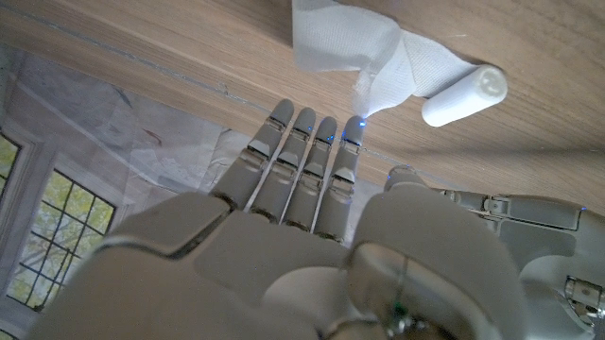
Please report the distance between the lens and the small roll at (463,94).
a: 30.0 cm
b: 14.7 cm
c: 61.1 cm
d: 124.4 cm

b

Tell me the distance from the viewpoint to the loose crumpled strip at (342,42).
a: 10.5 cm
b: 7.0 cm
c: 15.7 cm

c

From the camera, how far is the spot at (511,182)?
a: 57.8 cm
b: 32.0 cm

b

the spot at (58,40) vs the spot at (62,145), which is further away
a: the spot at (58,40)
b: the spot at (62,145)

b

